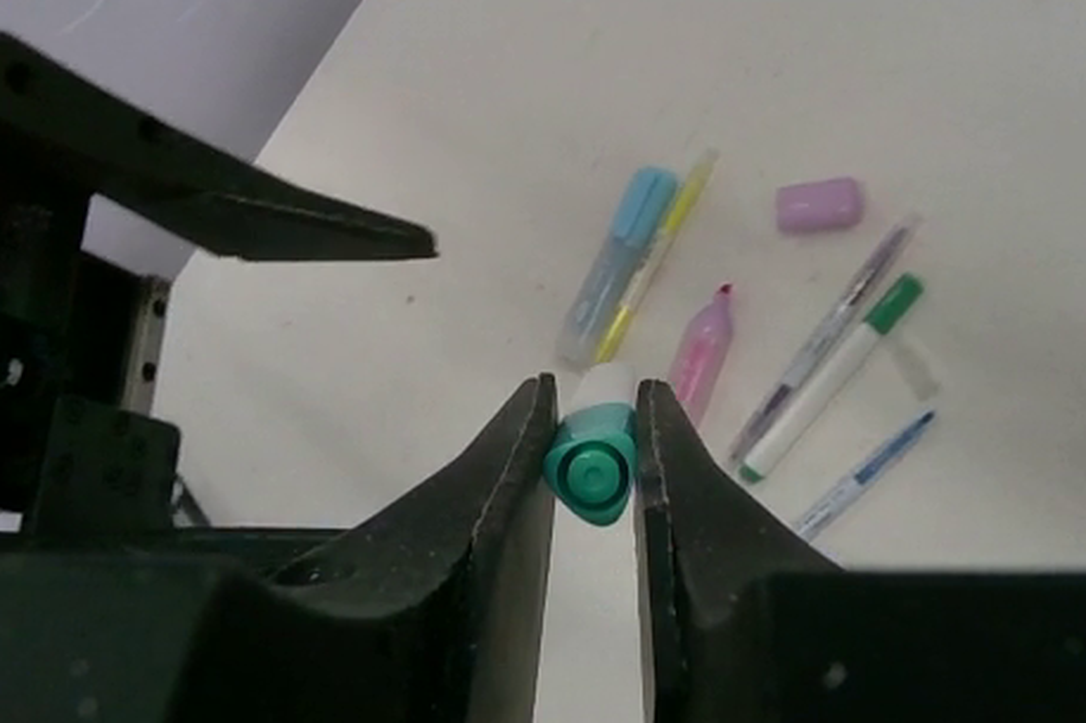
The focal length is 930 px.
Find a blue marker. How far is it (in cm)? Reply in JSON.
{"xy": [835, 501], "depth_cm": 41.4}
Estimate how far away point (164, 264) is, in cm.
80.1
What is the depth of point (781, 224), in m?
0.47
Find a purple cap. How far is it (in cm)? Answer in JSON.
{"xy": [823, 205], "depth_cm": 45.6}
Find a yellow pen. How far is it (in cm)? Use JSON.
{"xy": [703, 167], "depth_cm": 52.1}
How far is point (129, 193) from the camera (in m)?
0.24
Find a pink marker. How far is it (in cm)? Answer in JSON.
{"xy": [710, 335], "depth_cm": 47.0}
